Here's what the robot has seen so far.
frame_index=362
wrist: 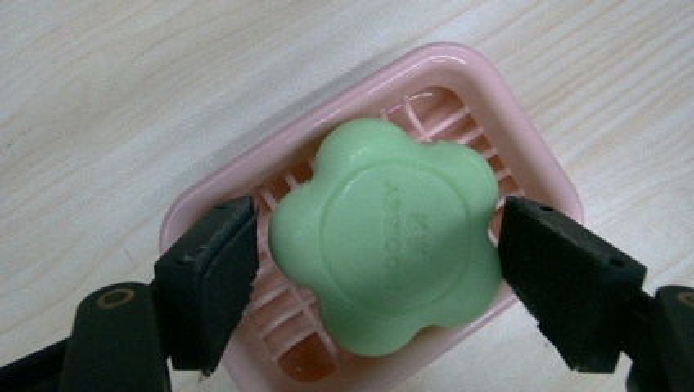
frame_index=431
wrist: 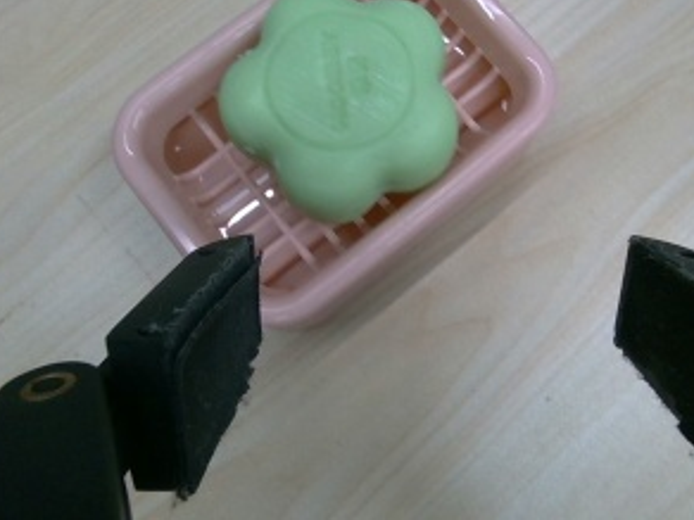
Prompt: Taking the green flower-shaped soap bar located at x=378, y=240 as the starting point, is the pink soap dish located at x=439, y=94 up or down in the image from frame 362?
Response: up

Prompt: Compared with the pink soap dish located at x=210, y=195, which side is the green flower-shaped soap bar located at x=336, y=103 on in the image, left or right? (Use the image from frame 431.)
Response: right

